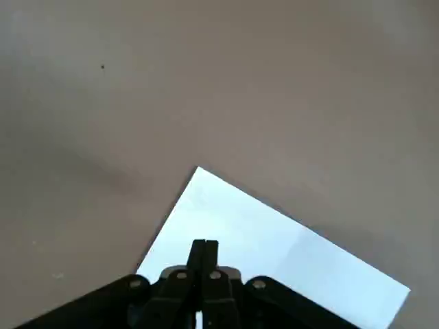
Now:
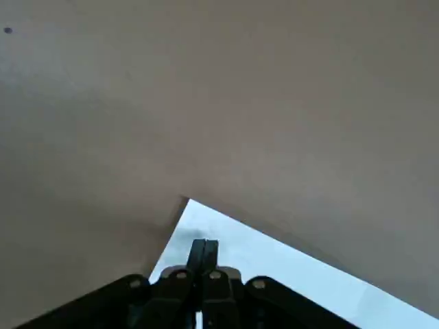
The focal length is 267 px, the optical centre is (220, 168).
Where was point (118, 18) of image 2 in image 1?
[162, 62]
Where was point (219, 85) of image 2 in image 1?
[219, 103]
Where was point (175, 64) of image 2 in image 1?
[194, 90]
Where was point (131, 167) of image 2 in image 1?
[165, 148]
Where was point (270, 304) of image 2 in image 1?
on the gripper
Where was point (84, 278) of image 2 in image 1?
[136, 209]
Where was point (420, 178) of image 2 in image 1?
[339, 165]
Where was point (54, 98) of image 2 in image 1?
[125, 107]
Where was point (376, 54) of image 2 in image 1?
[316, 88]
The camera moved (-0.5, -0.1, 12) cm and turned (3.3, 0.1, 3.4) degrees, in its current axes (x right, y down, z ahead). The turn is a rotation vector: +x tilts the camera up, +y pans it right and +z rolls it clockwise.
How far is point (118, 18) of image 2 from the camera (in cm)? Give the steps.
In image 1: (162, 62)
Lens distortion: small
Without the rotation = (162, 62) rotated by (-3.3, -0.1, -3.4) degrees = (157, 83)
Shift in y = 83 - 18 = 65 px
Pixels from centre = 83 - 168 = -85 px
Depth = (focal length × move down - pixels from centre × move ahead) / shift = (267 × (-0.1) - (-85) × 12) / 65 = (-26.7 - (-1020)) / 65 = 993.3 / 65 = 15.3 cm
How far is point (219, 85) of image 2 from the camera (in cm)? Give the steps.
In image 1: (219, 103)
Lens distortion: small
Without the rotation = (219, 103) rotated by (-3.3, -0.1, -3.4) degrees = (215, 119)
Shift in y = 119 - 85 = 34 px
Pixels from centre = 119 - 168 = -49 px
Depth = (focal length × move down - pixels from centre × move ahead) / shift = (267 × (-0.1) - (-49) × 12) / 34 = (-26.7 - (-588)) / 34 = 561.3 / 34 = 16.5 cm
